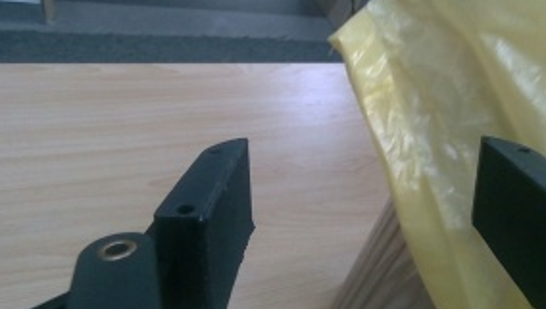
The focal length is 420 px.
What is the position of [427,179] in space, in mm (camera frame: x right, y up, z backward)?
(52, -8, -135)

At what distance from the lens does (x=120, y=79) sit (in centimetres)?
48.4

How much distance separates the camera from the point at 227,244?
8.3 cm

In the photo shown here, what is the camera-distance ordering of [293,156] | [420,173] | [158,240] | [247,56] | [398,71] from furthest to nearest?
[247,56]
[293,156]
[398,71]
[420,173]
[158,240]

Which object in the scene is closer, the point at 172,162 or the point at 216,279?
the point at 216,279

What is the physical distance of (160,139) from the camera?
0.438 m

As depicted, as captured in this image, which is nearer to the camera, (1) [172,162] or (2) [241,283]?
(2) [241,283]

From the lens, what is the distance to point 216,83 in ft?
1.696

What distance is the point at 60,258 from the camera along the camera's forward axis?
1.102ft

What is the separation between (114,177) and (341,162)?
0.234 metres

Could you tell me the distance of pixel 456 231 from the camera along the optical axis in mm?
120

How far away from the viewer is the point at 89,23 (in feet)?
4.978

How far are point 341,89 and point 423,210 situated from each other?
45.4cm

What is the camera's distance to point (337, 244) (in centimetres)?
39.7

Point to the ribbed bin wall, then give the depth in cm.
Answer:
(372,308), 26.8 cm

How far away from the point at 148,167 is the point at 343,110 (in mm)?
255

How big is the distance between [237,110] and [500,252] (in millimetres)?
423

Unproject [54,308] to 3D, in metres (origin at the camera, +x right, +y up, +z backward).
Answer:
(-0.032, -0.022, -0.065)
